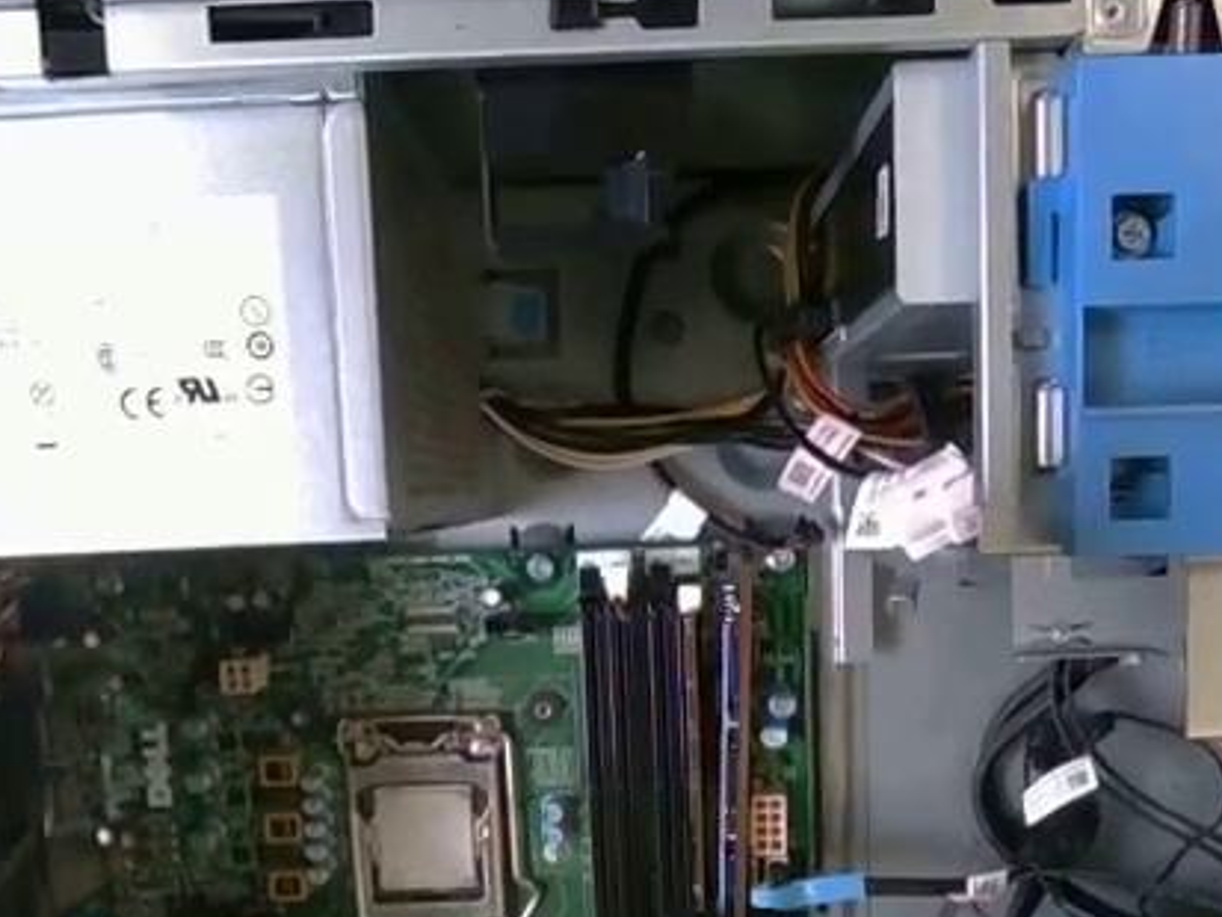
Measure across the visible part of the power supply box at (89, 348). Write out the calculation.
Real size ≈ 7.9 cm
Opposite edges: (78, 93), (99, 551)
Apparent size = √((99 - 78)² + (551 - 93)²) = 458 px
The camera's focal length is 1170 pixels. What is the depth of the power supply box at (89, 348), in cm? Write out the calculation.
Depth = focal length × real size / apparent size = 1170 × 7.9 / 458 = 20.2 cm
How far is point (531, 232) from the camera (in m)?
0.351
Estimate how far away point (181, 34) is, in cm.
19.1
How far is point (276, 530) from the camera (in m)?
0.211
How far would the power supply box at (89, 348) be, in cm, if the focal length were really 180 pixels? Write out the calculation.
Depth = focal length × real size / apparent size = 180 × 7.9 / 458 = 3.1 cm
